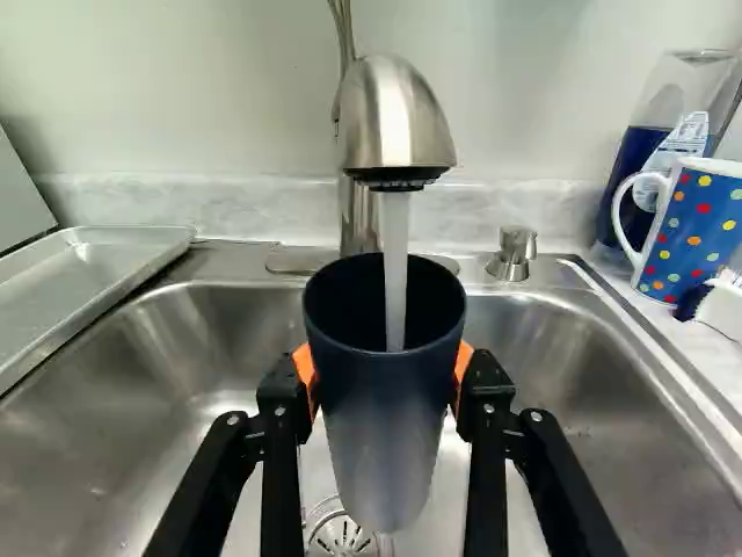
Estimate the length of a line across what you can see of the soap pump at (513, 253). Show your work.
True size ≈ 7.0 cm
Edge pixels: (503, 280), (524, 227)
Apparent size = √((524 - 503)² + (280 - 227)²) = 57 px
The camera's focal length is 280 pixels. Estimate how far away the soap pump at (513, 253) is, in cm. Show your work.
Distance from the camera = focal length · true size / apparent size = 280 · 7.0 / 57 = 34.4 cm
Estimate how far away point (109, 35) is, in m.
0.330
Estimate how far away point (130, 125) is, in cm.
39.2
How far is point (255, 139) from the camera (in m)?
0.396
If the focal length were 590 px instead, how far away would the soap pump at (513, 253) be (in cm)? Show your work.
Distance from the camera = focal length · true size / apparent size = 590 · 7.0 / 57 = 72.5 cm
